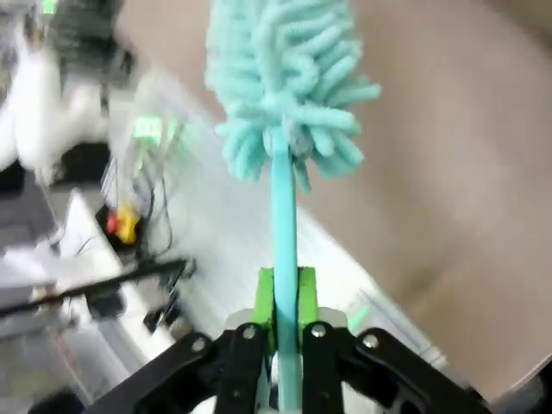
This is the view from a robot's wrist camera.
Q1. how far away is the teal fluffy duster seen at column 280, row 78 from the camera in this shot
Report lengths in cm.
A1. around 11.4 cm

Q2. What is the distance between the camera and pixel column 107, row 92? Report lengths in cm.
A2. around 65.1 cm

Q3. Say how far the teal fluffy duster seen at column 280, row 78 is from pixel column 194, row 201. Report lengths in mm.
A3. around 676 mm

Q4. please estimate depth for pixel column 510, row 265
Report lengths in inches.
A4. around 12.5 in

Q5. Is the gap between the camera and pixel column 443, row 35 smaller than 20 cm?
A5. no

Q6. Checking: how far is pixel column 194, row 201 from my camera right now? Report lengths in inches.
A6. around 29.8 in

